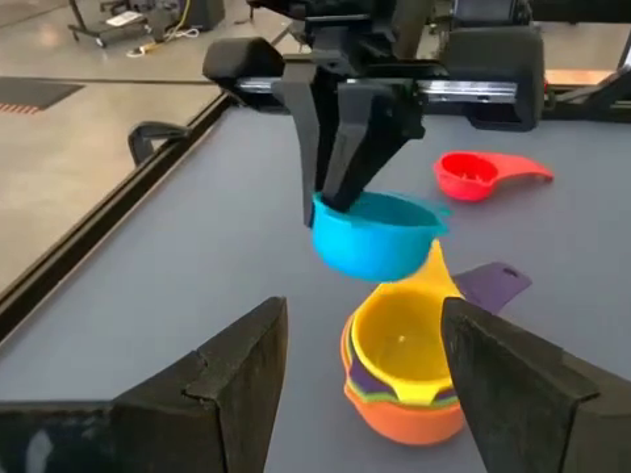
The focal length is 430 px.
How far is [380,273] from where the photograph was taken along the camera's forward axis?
0.198 meters

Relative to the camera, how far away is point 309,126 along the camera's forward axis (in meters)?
0.221

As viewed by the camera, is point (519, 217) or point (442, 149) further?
point (442, 149)

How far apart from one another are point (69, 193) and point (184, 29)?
2.654 metres

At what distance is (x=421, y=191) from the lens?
43.9cm

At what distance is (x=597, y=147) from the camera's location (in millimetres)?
472

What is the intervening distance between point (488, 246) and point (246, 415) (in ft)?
1.117

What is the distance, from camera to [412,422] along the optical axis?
21.8 cm

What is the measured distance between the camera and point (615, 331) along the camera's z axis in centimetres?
29.1

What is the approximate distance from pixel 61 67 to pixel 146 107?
4.673 feet

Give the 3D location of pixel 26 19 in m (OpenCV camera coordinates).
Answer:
(-3.383, -2.553, 5.073)

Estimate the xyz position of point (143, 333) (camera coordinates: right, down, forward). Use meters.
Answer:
(-0.133, 0.075, 0.332)

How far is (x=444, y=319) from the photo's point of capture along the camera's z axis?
101mm

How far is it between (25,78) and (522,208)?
14.107ft

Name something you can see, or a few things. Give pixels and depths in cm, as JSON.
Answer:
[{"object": "cup", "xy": [377, 237], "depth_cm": 19.1}]

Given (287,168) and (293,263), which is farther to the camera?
(287,168)

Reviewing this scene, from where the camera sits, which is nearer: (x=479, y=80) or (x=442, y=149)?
(x=479, y=80)

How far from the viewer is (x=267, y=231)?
1.350ft
